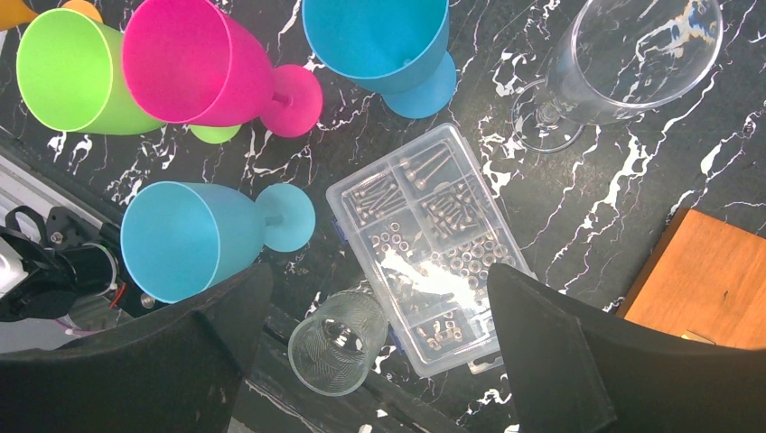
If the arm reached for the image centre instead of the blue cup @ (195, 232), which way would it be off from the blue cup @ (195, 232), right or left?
right
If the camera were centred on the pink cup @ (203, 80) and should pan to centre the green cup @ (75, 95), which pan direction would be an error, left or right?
right
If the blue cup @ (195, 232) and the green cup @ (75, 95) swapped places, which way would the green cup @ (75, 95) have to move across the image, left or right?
right
